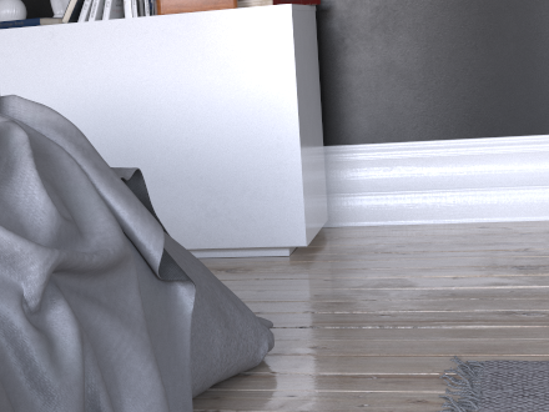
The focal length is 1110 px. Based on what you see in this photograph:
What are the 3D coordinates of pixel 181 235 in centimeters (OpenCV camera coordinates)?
(-34, 11, 398)

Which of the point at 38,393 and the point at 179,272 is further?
the point at 179,272

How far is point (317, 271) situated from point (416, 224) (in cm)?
87

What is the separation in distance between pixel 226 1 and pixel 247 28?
152 millimetres

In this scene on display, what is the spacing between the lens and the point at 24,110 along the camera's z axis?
2318 mm

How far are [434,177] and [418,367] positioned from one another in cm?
190

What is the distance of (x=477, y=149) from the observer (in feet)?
14.3

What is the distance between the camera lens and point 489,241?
4013 mm

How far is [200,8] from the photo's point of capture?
12.7 feet

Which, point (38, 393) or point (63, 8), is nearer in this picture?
point (38, 393)

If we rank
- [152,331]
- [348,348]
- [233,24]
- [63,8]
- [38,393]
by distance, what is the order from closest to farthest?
1. [38,393]
2. [152,331]
3. [348,348]
4. [233,24]
5. [63,8]

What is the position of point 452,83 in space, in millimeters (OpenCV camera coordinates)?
(683, -476, 4366)

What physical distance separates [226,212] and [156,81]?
0.53m

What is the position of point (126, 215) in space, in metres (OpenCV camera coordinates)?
(-0.30, 0.02, 2.20)

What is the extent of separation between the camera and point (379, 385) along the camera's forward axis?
249 centimetres

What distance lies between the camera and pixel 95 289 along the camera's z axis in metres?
1.98

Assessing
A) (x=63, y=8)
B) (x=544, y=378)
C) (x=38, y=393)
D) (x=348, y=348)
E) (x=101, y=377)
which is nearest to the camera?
(x=38, y=393)

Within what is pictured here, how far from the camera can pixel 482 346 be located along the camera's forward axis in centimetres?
274

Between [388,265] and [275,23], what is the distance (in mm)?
905

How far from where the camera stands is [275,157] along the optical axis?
12.7ft

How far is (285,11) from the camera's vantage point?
3.78 meters

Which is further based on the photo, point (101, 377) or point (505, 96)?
point (505, 96)

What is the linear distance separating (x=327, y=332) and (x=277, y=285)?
601 mm
